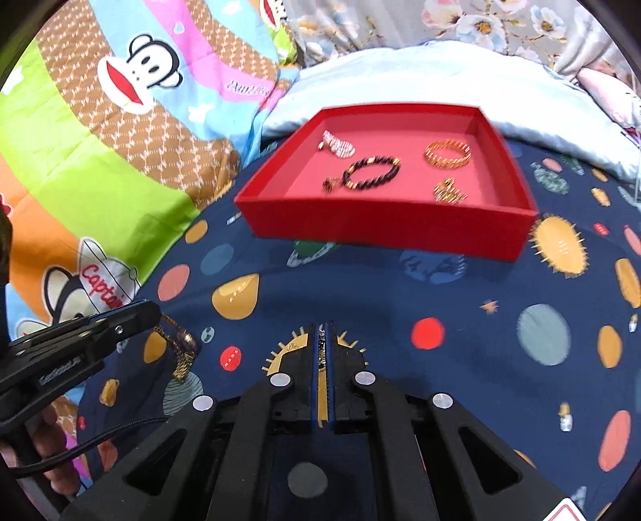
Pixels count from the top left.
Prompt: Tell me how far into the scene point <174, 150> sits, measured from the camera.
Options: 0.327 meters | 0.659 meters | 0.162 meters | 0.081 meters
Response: 0.327 meters

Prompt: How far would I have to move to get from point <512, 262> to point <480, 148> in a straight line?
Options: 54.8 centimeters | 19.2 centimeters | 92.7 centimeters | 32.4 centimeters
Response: 19.2 centimeters

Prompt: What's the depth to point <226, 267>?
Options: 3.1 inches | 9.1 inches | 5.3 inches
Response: 9.1 inches

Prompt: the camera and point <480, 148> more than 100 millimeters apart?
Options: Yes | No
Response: Yes

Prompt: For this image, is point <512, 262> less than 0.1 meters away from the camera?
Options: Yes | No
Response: No

